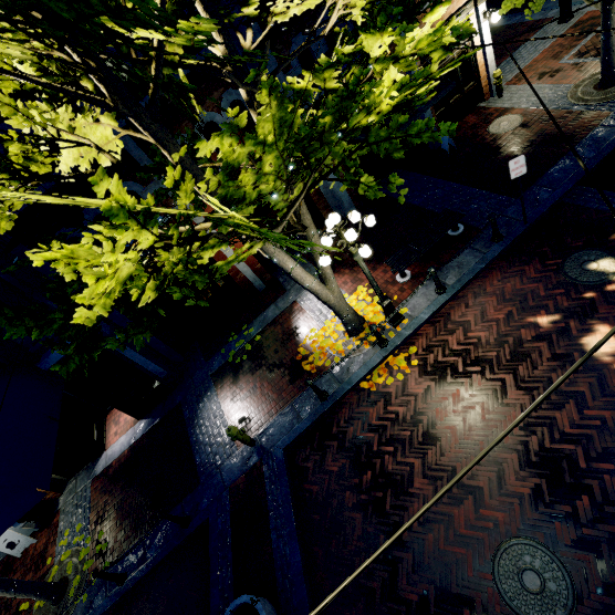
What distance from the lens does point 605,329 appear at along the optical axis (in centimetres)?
687

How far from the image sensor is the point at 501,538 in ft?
19.4

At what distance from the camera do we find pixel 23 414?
826 cm

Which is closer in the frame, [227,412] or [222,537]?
[222,537]

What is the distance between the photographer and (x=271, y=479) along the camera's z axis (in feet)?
27.5

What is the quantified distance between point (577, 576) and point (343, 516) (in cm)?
372

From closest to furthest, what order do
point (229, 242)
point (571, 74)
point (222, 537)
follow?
point (229, 242)
point (222, 537)
point (571, 74)

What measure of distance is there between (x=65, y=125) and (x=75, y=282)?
2785 millimetres

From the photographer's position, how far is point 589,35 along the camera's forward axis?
12246 mm

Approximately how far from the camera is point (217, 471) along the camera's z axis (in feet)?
30.4

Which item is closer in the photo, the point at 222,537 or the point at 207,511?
the point at 222,537

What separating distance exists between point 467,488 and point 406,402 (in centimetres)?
196

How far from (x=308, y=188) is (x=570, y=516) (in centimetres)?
655

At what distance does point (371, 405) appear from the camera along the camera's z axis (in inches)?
329

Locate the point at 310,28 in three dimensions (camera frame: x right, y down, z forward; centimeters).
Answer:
(7, -765, 931)

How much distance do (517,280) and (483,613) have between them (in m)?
6.32

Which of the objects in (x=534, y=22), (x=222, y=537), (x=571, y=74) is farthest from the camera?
(x=534, y=22)

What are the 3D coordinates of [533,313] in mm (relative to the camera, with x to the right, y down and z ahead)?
(4860, 115, 7715)

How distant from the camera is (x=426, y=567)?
6168mm

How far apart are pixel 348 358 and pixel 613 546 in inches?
219

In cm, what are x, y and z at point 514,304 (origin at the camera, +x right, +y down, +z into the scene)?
(465, -8, 804)

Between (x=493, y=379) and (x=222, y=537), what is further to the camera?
(x=222, y=537)

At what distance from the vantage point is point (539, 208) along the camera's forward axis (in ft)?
29.6
